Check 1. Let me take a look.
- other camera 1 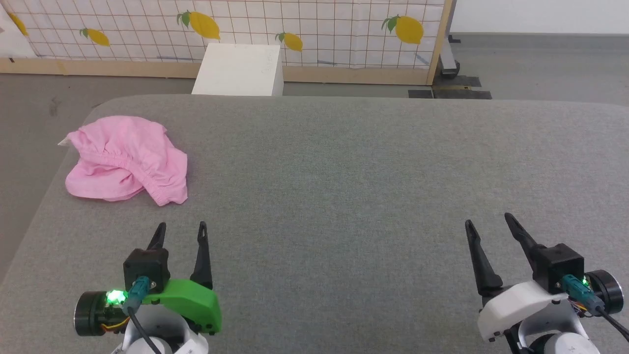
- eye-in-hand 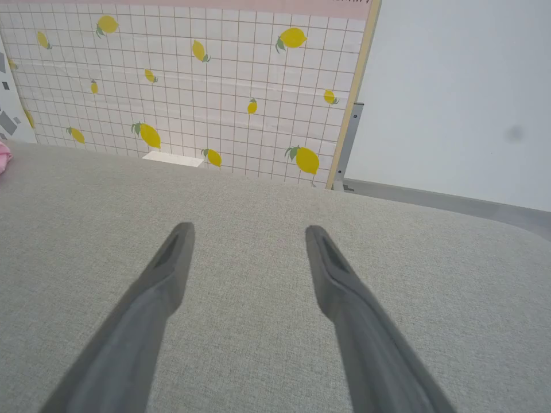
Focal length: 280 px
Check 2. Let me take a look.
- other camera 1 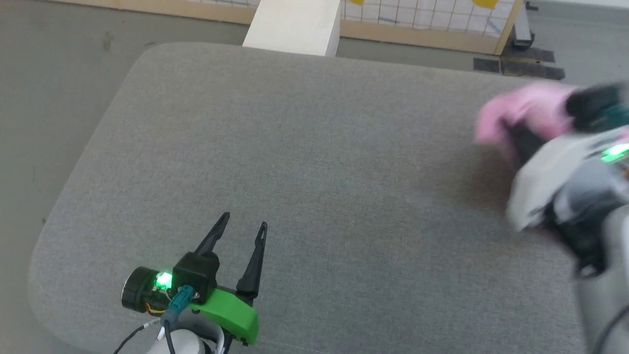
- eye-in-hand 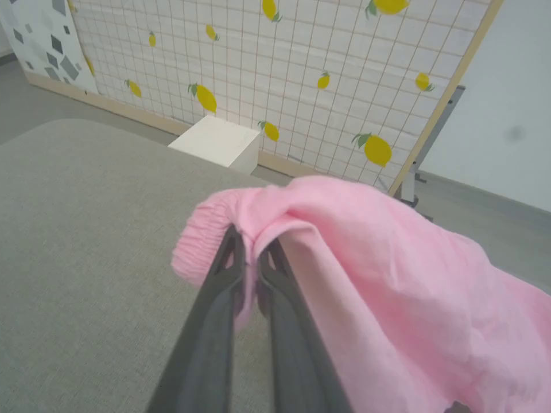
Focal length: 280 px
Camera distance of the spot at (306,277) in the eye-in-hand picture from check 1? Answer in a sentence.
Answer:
Relative to the camera, the spot at (306,277) in the eye-in-hand picture from check 1 sits at a depth of 307 mm.
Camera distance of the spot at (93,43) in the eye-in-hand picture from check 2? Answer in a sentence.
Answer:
From the lens, the spot at (93,43) in the eye-in-hand picture from check 2 is about 997 mm away.
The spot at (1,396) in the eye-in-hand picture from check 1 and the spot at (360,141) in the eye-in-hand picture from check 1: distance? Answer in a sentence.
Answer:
The Euclidean distance from the spot at (1,396) in the eye-in-hand picture from check 1 to the spot at (360,141) in the eye-in-hand picture from check 1 measures 1138 mm.
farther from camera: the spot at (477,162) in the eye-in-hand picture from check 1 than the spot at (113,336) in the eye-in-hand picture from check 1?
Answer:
yes
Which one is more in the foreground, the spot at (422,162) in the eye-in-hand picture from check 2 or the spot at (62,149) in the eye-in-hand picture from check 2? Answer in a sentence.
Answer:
Of the spot at (62,149) in the eye-in-hand picture from check 2 and the spot at (422,162) in the eye-in-hand picture from check 2, the one nearer the lens is the spot at (62,149) in the eye-in-hand picture from check 2.
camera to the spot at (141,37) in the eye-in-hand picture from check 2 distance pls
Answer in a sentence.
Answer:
From where the picture was taken, the spot at (141,37) in the eye-in-hand picture from check 2 is about 906 mm away.
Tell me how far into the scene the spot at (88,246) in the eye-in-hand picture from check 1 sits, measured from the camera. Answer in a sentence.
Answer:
From the look of it, the spot at (88,246) in the eye-in-hand picture from check 1 is 294 mm from the camera.
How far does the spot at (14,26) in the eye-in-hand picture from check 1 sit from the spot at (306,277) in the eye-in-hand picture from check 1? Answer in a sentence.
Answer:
Measured point to point, the spot at (306,277) in the eye-in-hand picture from check 1 and the spot at (14,26) in the eye-in-hand picture from check 1 are 1329 mm apart.
